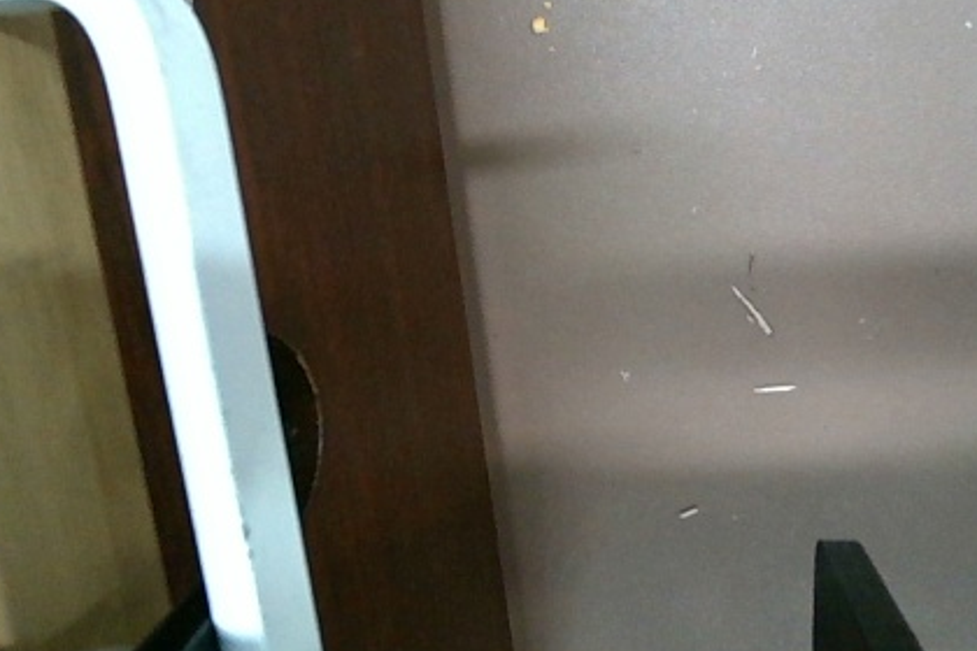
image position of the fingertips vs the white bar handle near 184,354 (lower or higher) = lower
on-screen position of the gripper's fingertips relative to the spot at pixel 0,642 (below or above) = above
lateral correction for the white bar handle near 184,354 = left
